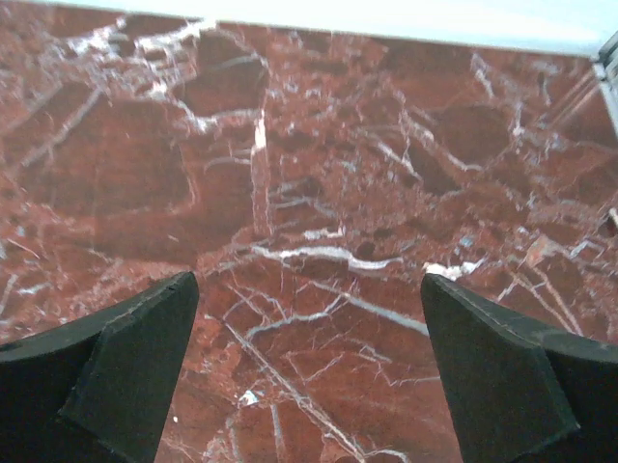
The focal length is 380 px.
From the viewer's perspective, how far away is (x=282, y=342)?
0.28m

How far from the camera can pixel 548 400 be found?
0.07 m

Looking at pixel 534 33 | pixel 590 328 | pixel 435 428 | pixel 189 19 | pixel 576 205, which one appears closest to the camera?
pixel 435 428

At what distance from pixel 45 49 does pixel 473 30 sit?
46.7cm

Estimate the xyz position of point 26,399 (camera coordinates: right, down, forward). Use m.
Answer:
(-0.049, 0.028, 0.064)

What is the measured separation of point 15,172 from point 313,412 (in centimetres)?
31.9

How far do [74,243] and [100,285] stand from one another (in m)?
0.04

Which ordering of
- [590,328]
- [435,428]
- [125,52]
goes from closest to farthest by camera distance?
[435,428]
[590,328]
[125,52]

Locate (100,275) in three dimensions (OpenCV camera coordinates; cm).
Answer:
(-16.4, 3.2, 29.4)

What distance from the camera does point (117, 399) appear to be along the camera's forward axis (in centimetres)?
9.1

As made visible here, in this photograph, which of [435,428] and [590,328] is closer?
[435,428]

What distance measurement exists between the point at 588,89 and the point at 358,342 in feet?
1.26

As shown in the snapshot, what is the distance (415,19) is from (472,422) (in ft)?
1.48

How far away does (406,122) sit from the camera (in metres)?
0.38

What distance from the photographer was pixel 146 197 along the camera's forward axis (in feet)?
1.06

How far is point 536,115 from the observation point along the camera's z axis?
39.2cm

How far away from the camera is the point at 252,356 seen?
10.92 inches

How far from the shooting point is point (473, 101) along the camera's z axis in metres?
0.39

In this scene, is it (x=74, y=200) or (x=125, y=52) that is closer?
(x=74, y=200)

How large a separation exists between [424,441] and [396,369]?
0.05 m

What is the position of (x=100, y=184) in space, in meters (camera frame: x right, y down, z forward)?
(-0.182, -0.043, 0.326)

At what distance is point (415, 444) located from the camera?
0.855 ft
